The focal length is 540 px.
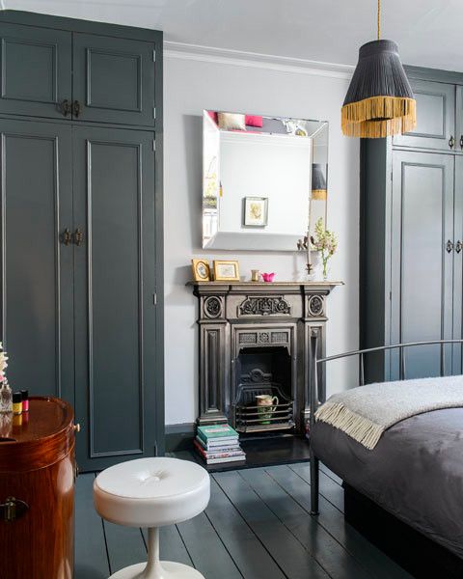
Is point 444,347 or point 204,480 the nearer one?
point 204,480

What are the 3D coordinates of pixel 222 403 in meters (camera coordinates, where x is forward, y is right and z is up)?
(3.83, -0.07, -0.81)

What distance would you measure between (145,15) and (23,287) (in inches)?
70.0

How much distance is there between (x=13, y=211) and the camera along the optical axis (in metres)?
3.18

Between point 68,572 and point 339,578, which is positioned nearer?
point 68,572

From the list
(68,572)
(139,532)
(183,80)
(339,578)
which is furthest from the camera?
(183,80)

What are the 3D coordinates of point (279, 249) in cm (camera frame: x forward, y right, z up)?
(402, 35, 30)

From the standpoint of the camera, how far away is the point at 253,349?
4.07 meters

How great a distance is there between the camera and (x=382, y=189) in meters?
3.99

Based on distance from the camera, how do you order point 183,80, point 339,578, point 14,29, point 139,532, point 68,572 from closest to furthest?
point 68,572
point 339,578
point 139,532
point 14,29
point 183,80

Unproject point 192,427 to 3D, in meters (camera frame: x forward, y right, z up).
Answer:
(3.82, -0.28, -0.98)

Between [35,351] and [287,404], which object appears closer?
[35,351]

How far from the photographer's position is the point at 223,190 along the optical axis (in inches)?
151

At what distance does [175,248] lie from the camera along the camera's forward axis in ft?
12.5

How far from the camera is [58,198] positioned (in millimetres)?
3248

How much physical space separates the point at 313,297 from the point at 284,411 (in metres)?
0.86

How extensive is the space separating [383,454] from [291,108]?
9.22 ft

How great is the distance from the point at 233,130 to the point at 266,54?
60 centimetres

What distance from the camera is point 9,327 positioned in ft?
10.4

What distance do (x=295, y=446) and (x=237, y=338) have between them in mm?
857

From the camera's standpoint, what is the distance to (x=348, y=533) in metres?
2.52

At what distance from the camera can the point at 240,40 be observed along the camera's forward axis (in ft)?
11.9

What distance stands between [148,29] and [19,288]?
1798 millimetres
